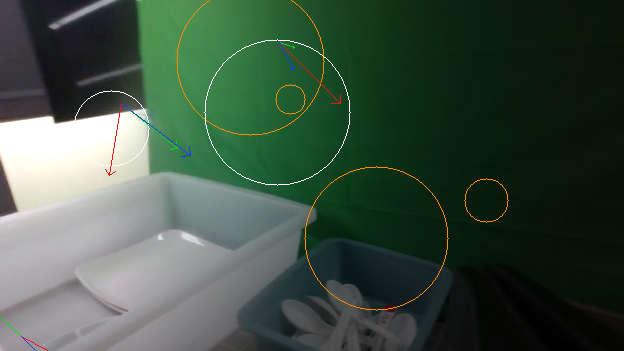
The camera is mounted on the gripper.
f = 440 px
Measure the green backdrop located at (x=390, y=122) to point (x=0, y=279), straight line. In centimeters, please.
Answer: 64.8 centimeters
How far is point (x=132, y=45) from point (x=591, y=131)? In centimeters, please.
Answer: 106.5 centimeters
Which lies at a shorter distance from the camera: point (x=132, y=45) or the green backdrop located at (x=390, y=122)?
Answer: the green backdrop located at (x=390, y=122)
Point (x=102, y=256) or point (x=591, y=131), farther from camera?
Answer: point (x=102, y=256)
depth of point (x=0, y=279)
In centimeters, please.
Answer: 67.9 centimeters
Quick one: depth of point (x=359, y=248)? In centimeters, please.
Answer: 76.4 centimeters
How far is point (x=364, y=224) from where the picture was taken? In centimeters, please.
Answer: 76.9 centimeters
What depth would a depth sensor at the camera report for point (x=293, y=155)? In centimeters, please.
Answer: 80.3 centimeters
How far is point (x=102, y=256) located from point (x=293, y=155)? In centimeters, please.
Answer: 40.4 centimeters
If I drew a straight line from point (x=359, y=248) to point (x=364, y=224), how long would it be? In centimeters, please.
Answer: 4.3 centimeters
